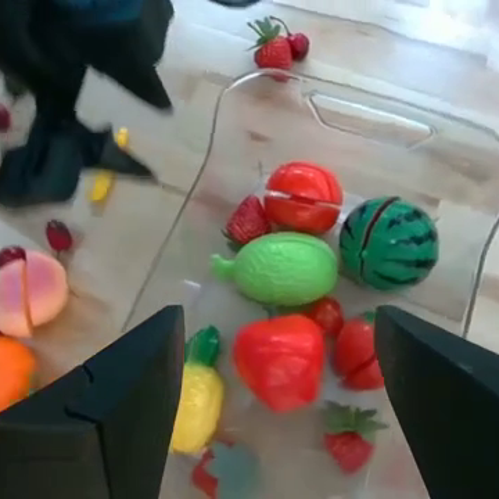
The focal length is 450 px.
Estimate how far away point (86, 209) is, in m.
0.359
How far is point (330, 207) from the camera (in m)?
0.299
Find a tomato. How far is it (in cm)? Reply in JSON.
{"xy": [302, 194], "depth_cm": 29.8}
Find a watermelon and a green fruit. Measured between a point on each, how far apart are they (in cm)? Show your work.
Watermelon: pixel (390, 243), depth ≈ 26.4 cm
Green fruit: pixel (280, 268), depth ≈ 28.3 cm
Difference in the image plane ≈ 6.4 cm
Depth difference = 28.3 − 26.4 = 1.9 cm
Total distance = √(difference in the image plane² + depth difference²) = √(6.4² + 1.9²) = 6.7 cm
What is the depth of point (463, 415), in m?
0.073
